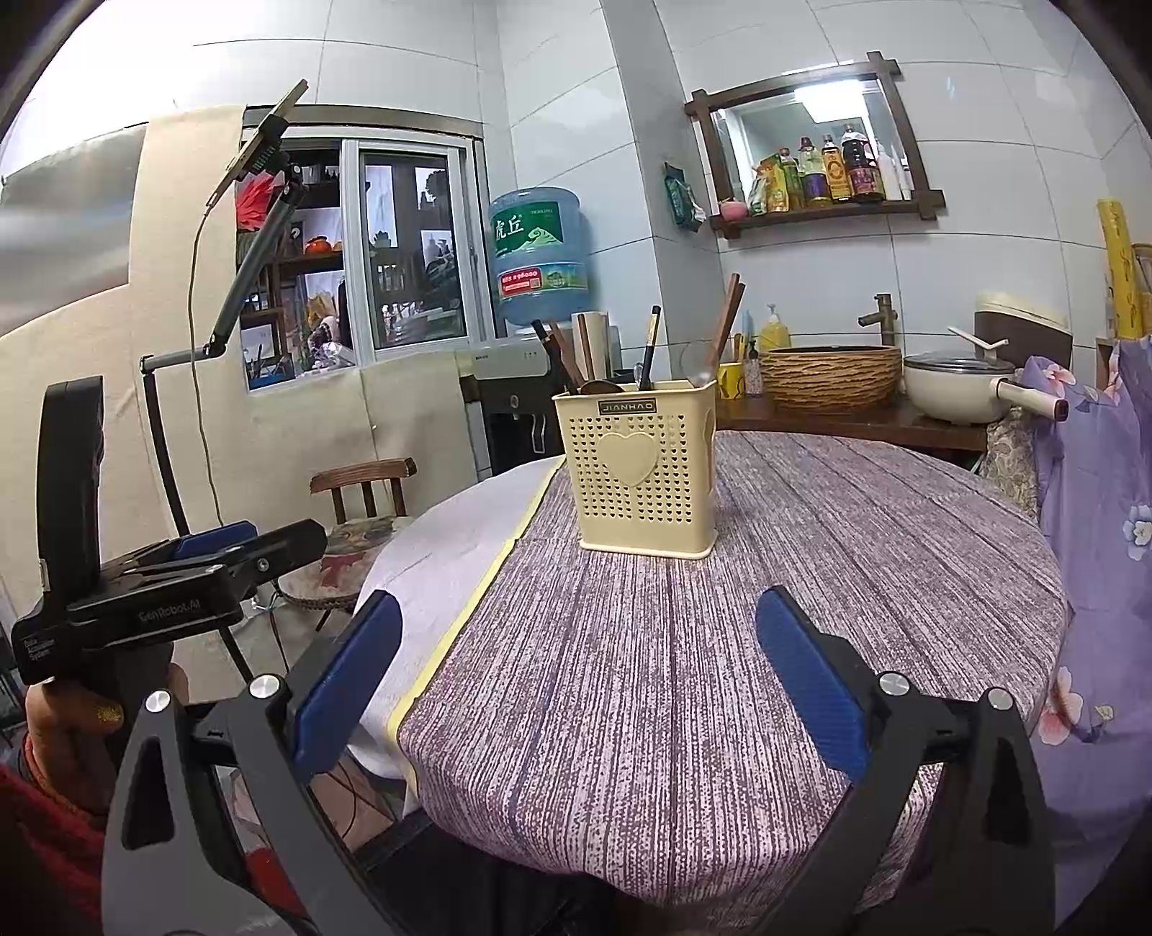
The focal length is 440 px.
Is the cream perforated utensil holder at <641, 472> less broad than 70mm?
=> no
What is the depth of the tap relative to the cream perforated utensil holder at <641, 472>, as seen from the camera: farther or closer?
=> farther
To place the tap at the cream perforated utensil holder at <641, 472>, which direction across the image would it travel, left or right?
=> left
